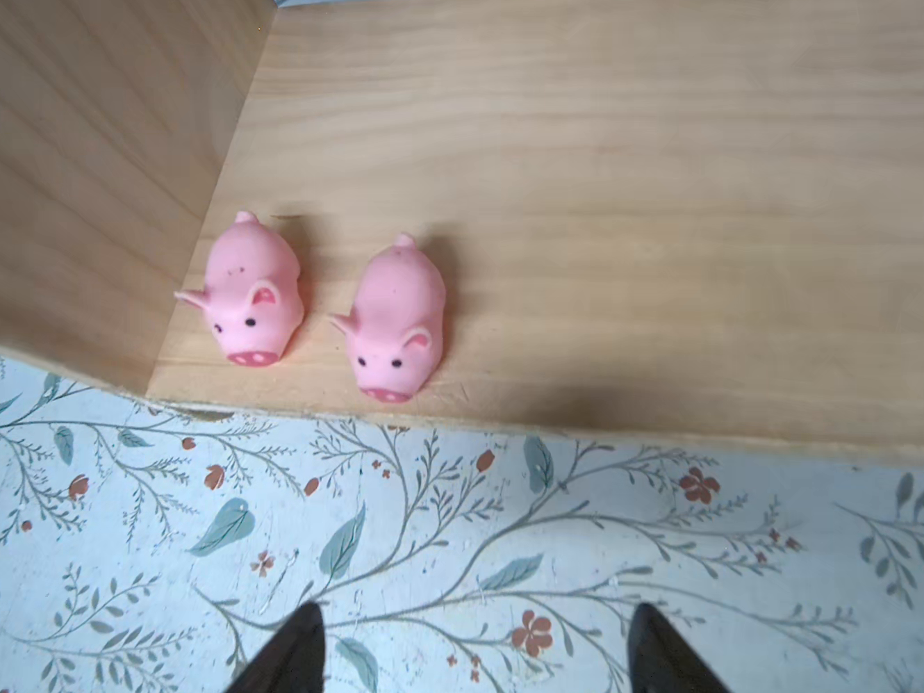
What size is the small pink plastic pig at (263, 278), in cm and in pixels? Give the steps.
Physical span ≈ 3.9 cm
Opposite edges: (217, 339), (289, 245)
Span in pixels = sqrt((289 - 217)^2 + (339 - 245)^2) = 118 px
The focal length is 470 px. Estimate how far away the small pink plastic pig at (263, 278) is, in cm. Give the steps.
Distance = focal length * physical span / span in pixels = 470 * 3.9 / 118 = 15.5 cm
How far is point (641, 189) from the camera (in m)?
0.17
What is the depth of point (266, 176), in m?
0.21
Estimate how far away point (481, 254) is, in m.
0.18
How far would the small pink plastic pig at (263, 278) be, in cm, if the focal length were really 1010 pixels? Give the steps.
Distance = focal length * physical span / span in pixels = 1010 * 3.9 / 118 = 33.4 cm
